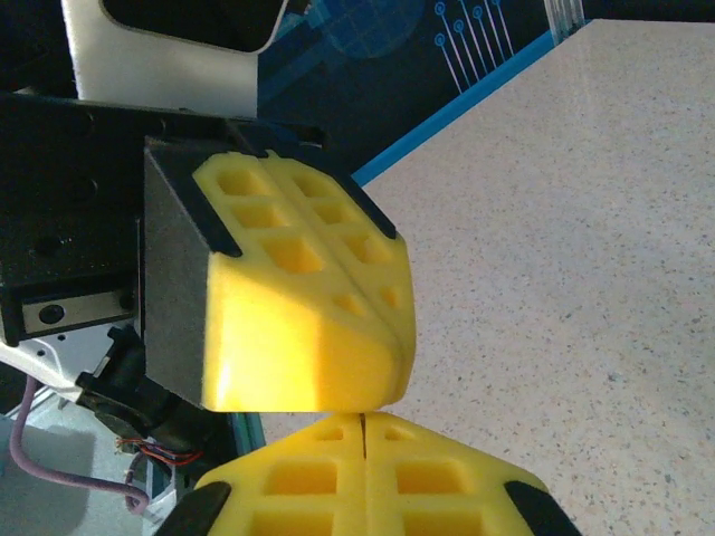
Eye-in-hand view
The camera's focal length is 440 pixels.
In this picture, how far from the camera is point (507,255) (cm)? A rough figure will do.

Roughly 44cm.

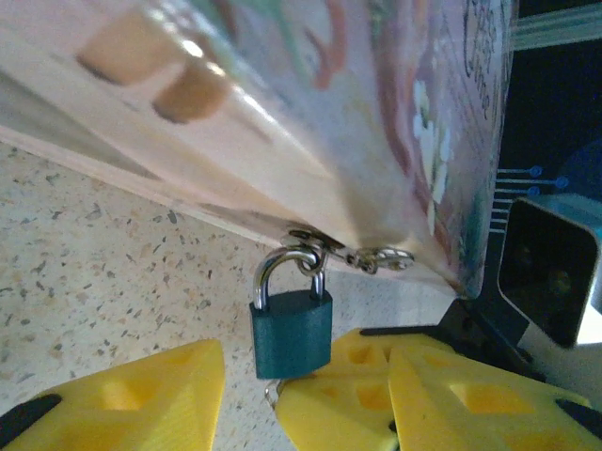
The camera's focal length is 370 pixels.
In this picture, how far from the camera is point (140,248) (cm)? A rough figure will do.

Roughly 12cm.

